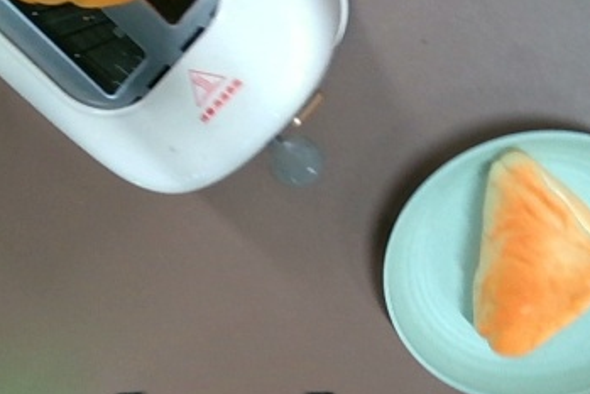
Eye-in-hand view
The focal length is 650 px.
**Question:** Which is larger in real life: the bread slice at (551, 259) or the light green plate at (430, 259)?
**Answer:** The light green plate.

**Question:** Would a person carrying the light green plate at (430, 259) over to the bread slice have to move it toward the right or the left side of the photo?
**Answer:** Right.

